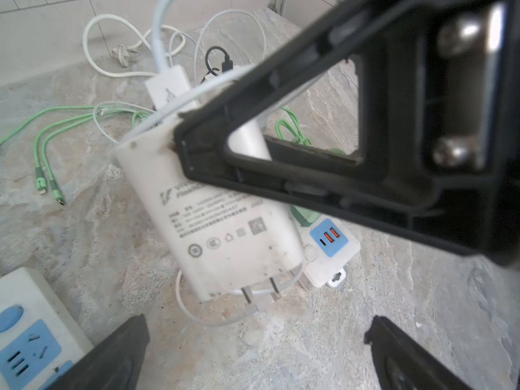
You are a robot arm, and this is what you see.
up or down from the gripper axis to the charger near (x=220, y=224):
up
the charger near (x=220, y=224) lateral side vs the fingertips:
left
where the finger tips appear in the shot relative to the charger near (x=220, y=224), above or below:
below
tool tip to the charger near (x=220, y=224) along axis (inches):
0.3
